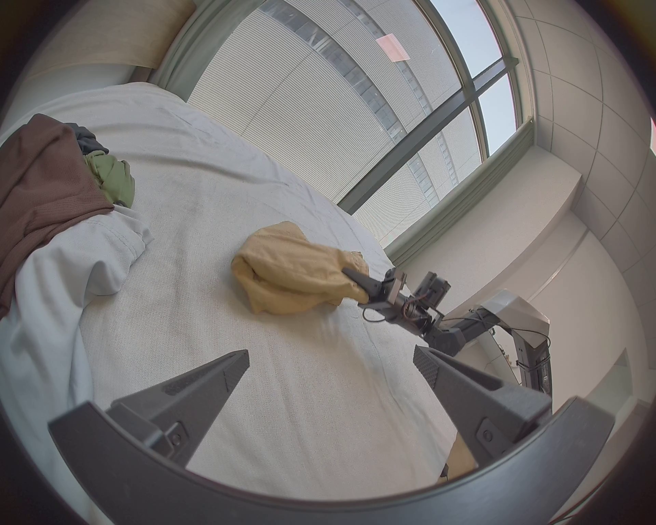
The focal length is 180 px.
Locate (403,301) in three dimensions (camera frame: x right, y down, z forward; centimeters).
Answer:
(14.3, 7.2, 31.0)

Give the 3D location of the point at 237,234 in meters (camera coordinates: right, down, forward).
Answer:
(-0.168, -0.053, 0.311)

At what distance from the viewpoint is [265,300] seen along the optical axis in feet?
0.759

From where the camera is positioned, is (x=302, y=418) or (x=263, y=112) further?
(x=263, y=112)

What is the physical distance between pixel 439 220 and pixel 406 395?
1870 mm

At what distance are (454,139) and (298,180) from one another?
1.511 meters

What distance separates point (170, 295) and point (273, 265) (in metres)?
0.136

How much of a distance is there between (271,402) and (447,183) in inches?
83.68

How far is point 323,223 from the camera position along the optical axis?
28.67 inches

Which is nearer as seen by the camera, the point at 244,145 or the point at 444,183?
the point at 244,145

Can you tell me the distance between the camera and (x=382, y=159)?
1296mm

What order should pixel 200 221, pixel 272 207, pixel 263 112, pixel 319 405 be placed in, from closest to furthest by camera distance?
pixel 319 405
pixel 200 221
pixel 272 207
pixel 263 112

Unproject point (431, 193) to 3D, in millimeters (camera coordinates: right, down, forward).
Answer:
(1058, -702, 1560)

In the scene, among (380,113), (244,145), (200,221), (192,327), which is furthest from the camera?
(380,113)

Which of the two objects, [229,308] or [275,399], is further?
[229,308]

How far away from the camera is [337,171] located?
1.268 meters

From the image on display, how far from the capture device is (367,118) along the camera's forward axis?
1032mm

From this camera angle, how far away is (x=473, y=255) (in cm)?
157.2

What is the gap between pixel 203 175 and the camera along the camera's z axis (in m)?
0.330

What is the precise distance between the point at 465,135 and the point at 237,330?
2169 millimetres

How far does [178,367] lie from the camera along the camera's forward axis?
0.123 meters

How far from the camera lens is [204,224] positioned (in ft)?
0.861

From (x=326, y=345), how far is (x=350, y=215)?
3.957ft
